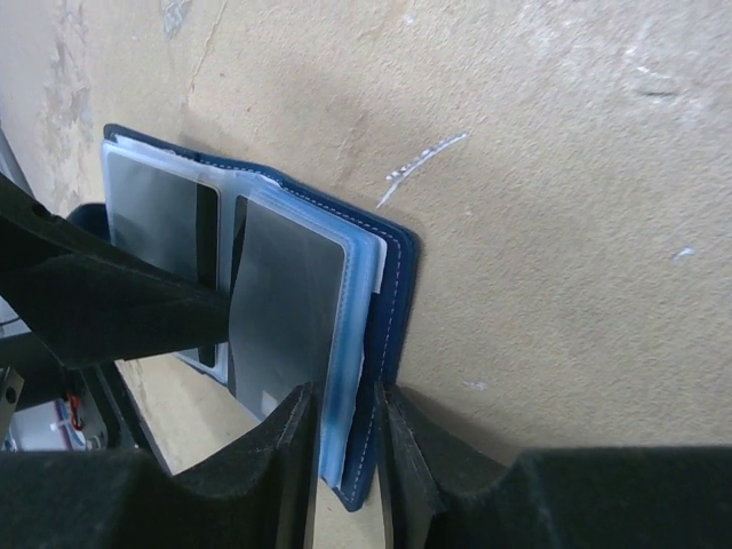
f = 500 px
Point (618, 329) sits 0.102 meters from the camera.
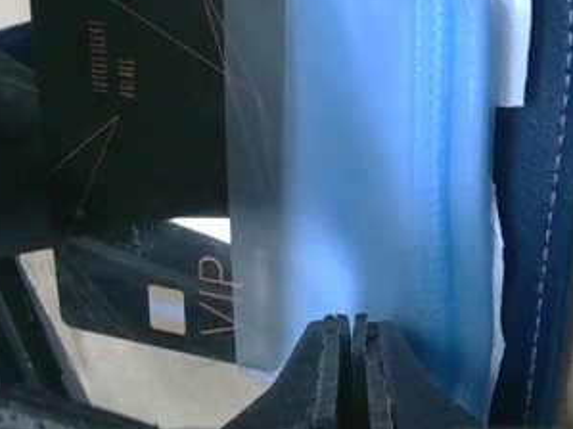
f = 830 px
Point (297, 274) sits 0.166 meters from the camera.
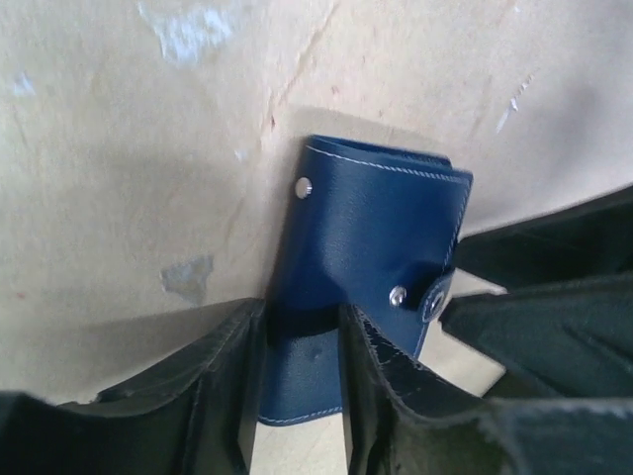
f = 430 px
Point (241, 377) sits 0.113 meters from the camera.
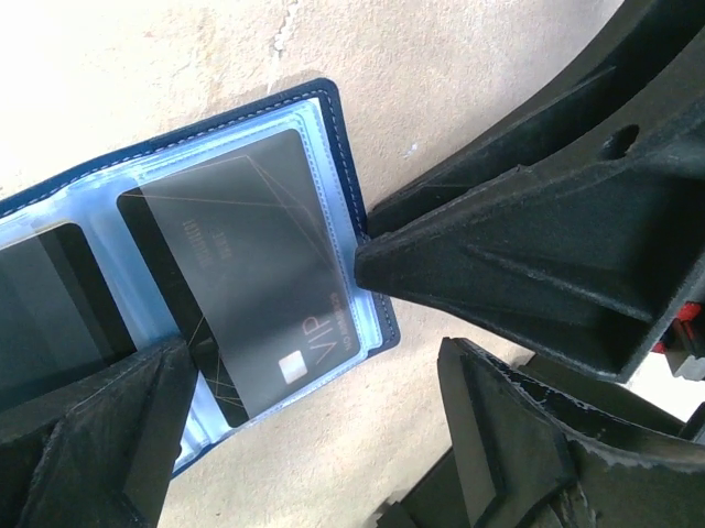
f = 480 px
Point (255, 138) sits 0.137 meters from the camera.
